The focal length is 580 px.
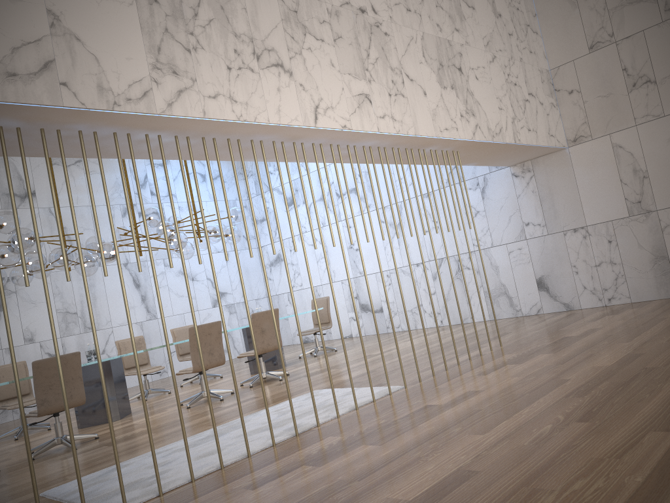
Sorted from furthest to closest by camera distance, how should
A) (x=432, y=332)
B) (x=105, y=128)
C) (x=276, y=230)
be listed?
(x=276, y=230)
(x=432, y=332)
(x=105, y=128)

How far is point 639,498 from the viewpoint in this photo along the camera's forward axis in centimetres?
236

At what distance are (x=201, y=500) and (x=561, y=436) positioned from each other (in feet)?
7.06

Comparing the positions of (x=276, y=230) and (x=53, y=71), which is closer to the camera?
(x=53, y=71)

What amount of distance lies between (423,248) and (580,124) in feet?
11.7

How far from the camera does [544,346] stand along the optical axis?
21.1 feet

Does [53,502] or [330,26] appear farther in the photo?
[330,26]

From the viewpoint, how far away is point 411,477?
3.15 metres

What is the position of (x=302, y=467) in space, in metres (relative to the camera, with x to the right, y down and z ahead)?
(-0.21, 1.39, 3.74)

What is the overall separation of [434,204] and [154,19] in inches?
292

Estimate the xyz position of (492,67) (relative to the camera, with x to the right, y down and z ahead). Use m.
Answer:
(2.08, -2.43, 7.69)

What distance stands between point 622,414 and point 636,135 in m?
6.09

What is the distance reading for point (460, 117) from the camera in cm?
686

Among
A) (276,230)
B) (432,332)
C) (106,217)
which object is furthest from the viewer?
(276,230)

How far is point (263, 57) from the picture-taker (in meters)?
4.78

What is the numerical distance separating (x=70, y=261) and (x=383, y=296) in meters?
6.37

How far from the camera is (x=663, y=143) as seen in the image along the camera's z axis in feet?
26.5

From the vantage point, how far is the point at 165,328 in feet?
13.1

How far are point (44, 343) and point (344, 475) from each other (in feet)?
29.6

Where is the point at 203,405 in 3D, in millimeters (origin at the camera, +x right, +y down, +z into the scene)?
(-1639, 1925, 7248)

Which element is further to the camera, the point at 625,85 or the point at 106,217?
the point at 106,217

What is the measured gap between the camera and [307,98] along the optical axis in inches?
199

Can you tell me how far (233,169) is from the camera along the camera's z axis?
185 inches
